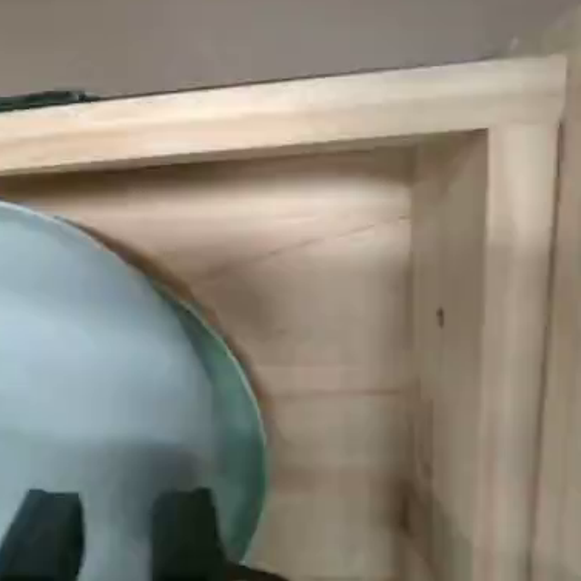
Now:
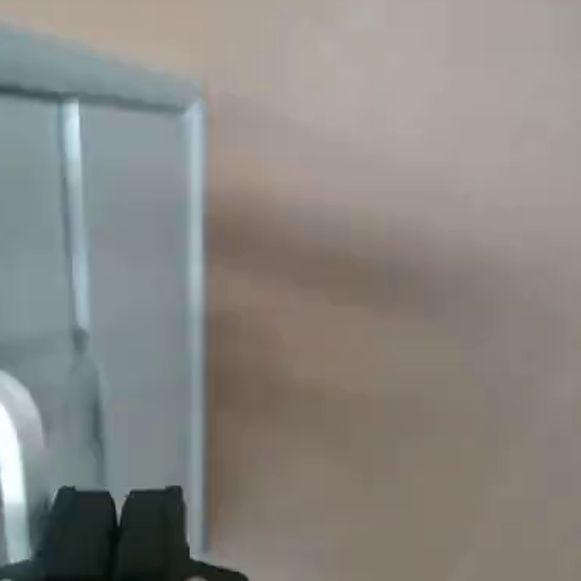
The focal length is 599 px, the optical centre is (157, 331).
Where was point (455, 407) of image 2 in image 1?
hidden
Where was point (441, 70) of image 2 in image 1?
hidden
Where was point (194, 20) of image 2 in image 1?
[57, 60]
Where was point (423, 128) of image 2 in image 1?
hidden
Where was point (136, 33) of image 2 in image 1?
[8, 73]
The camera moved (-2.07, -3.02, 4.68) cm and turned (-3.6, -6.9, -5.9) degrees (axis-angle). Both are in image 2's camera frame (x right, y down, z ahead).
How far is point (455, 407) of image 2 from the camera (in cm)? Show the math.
Same point in image 1: hidden, so can't triangulate
Depth ≈ 36.2 cm
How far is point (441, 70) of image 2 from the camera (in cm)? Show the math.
Same point in image 1: hidden, so can't triangulate
Depth ≈ 31.5 cm
